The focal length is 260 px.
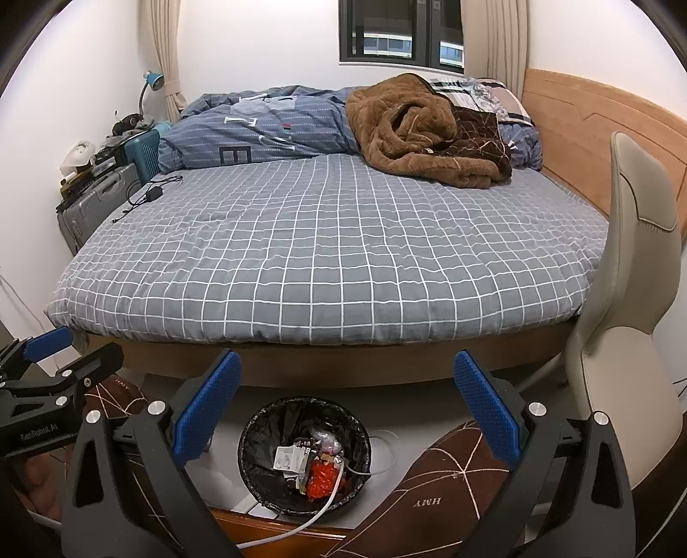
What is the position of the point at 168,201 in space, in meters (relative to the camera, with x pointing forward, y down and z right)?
(0.762, -0.283, -0.657)

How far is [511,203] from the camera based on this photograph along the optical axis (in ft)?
2.286

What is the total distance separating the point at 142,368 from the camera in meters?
0.548

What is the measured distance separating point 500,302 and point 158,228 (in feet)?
2.815

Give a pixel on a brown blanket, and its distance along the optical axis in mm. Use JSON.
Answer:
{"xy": [412, 128], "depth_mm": 850}

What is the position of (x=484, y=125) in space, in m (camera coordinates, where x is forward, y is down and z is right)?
(0.947, -0.709, 0.616)

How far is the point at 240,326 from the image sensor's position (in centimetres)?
40.2

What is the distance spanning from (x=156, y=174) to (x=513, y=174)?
1.748 metres

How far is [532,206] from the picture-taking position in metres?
0.697

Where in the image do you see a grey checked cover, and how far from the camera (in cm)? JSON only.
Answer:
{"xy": [327, 248], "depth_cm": 51.4}

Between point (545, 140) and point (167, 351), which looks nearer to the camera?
point (167, 351)

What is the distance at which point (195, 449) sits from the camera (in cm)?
6.2

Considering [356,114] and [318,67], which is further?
[318,67]

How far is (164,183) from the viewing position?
36.32 inches

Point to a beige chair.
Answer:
(630, 308)

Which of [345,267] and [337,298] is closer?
[337,298]

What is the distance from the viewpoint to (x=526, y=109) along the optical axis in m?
1.032

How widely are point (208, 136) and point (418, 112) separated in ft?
2.949

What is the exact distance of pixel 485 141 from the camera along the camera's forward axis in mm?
769

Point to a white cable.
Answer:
(329, 502)

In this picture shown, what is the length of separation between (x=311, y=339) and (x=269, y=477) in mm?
396
